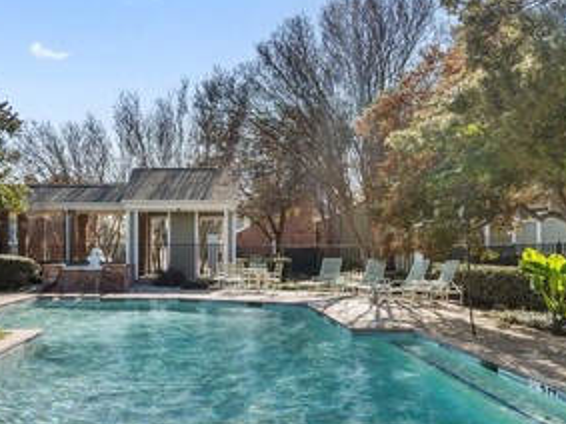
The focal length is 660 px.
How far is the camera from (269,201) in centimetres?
3061

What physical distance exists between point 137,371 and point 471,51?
6544mm

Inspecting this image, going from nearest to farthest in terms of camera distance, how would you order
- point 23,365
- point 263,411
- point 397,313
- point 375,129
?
point 263,411 < point 23,365 < point 397,313 < point 375,129

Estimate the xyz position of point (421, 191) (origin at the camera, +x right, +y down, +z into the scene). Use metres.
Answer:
(3.29, -0.47, 16.56)

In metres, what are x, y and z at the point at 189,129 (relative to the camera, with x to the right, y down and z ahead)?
(-5.20, -4.46, 35.78)

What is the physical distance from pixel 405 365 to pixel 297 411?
9.61ft

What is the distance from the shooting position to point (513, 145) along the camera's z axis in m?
9.08

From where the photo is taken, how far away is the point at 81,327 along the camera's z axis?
1295 cm

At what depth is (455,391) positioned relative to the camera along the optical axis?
8242mm

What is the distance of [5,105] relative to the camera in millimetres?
14665

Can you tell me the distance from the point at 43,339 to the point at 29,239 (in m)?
19.6

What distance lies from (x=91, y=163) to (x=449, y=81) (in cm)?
2461

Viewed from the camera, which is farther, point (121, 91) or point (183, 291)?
point (121, 91)

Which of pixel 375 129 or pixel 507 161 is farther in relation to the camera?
pixel 375 129

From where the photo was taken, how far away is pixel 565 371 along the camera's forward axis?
25.3ft

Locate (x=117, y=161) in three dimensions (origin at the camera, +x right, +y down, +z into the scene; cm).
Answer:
(-946, -285, 3667)

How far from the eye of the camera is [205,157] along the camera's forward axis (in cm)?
3536

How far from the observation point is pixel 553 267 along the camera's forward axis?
1263 centimetres

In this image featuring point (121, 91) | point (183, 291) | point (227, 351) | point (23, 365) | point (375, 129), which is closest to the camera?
point (23, 365)

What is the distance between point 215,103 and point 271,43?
7324mm

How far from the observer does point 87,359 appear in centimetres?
967

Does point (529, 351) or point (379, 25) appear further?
point (379, 25)

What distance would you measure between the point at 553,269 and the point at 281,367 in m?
5.91
